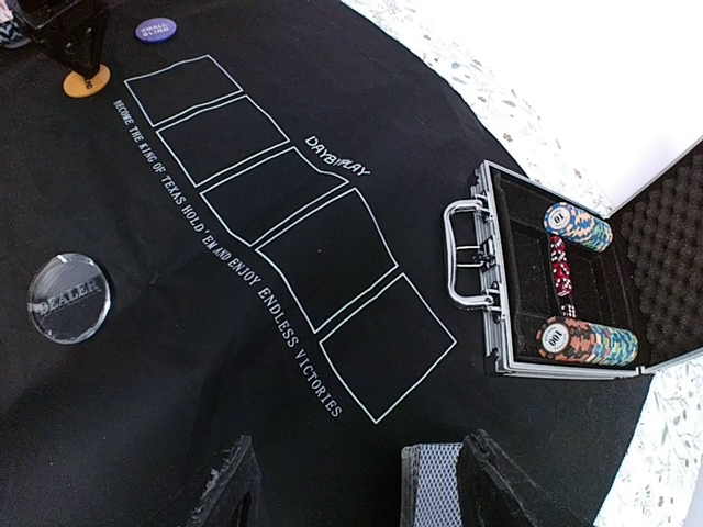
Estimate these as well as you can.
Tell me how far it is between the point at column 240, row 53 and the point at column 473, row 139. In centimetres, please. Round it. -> Looks like 28 cm.
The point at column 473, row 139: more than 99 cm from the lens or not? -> no
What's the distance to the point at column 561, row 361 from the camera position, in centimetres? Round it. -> It's 28 cm away.
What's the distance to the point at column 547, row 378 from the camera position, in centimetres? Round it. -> That's 30 cm.
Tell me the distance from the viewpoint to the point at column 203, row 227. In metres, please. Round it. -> The camera is 0.25 m from the point at column 203, row 227.
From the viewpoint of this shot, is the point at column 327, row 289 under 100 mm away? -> no
